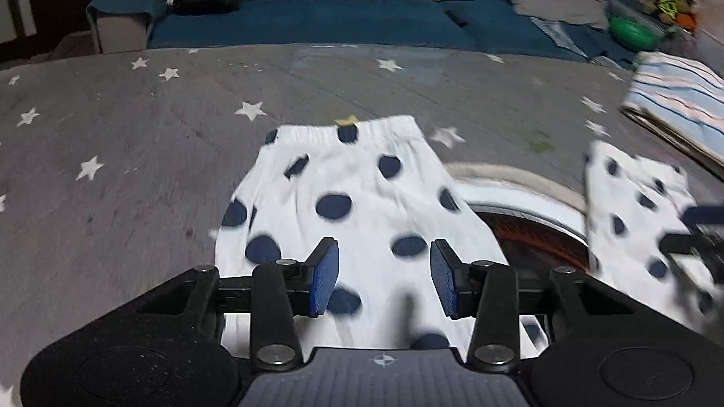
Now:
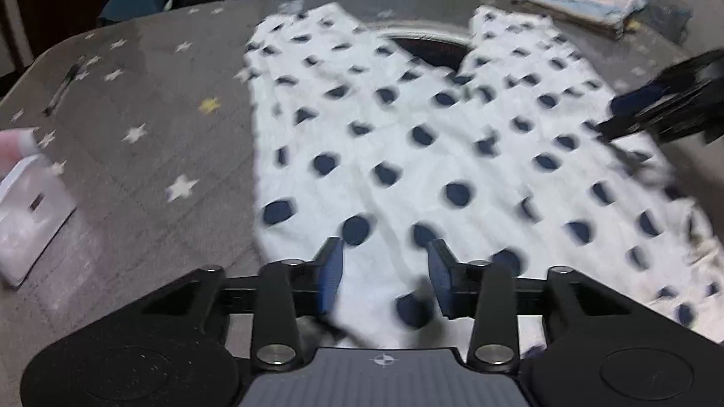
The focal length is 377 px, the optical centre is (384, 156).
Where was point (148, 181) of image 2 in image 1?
out of view
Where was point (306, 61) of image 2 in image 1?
hidden
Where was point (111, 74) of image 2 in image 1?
out of view
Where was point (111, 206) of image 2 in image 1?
out of view
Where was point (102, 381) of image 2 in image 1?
on the gripper
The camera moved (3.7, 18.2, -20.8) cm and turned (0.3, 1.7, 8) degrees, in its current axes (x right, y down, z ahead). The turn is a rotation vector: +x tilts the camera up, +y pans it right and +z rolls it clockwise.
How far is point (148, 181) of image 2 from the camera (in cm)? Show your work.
Match in image 1: out of view, so can't triangulate
Depth by eye ≈ 24.3 cm
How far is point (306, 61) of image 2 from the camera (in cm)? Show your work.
Match in image 1: hidden, so can't triangulate
Depth by eye ≈ 38.9 cm
